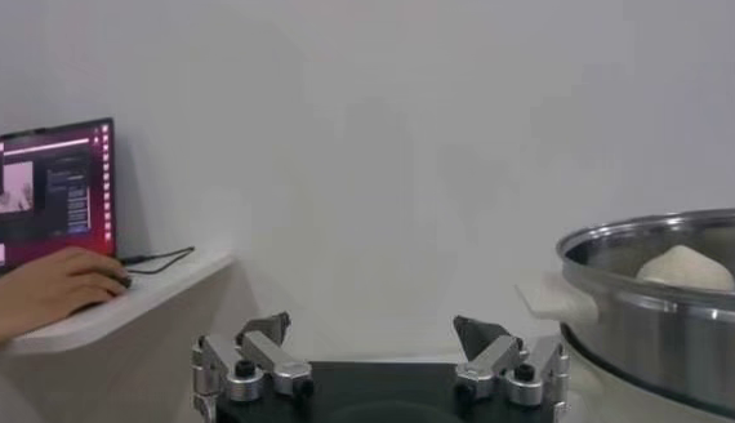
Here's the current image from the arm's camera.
I want to know how far the spot at pixel x=10, y=147 is from the camera.
(A) 73 cm
(B) 36 cm
A
Tell me which of the spot at pixel x=631, y=320 and the spot at pixel x=63, y=43 sits nearer to the lens.
(A) the spot at pixel x=63, y=43
(B) the spot at pixel x=631, y=320
B
How far apart, point to point, are the spot at pixel x=707, y=270 and the spot at pixel x=631, y=320?
(A) 17 cm
(B) 33 cm
(C) 9 cm
A
From where this photo was taken, how far away is the spot at pixel x=405, y=47?
(A) 12 cm
(B) 65 cm
(C) 37 cm
(D) 21 cm
B
Of the spot at pixel x=707, y=270 and the spot at pixel x=598, y=357, which one is farther from the camera?
(A) the spot at pixel x=707, y=270
(B) the spot at pixel x=598, y=357
A
Is the spot at pixel x=9, y=92 nearer than 50 cm to the camera or not?
(A) No
(B) Yes
A
what's the real distance the spot at pixel x=405, y=47 to the spot at pixel x=598, y=357
(A) 28 cm
(B) 51 cm
(C) 15 cm
B
